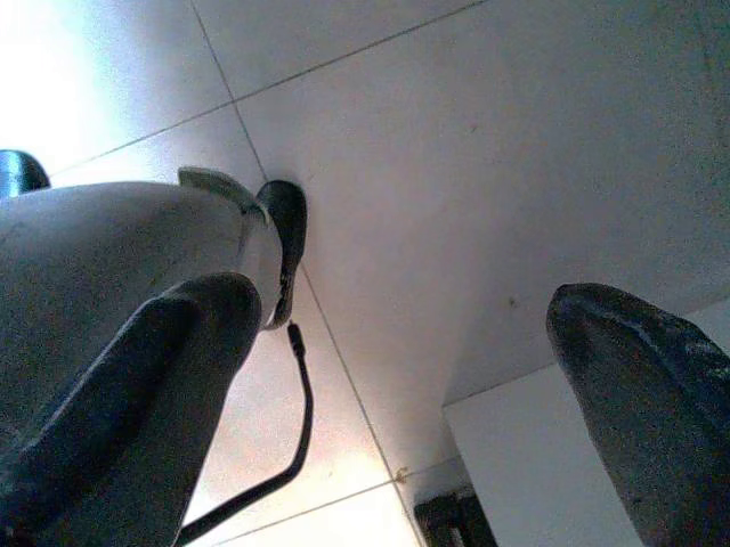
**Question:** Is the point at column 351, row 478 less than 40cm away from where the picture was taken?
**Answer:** No

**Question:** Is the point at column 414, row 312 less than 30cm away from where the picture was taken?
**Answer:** No

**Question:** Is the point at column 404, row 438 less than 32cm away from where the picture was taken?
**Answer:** No

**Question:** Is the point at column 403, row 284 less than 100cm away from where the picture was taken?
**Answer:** Yes

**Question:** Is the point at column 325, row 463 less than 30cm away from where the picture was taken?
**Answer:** No

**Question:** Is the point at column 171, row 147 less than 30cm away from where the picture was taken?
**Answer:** No

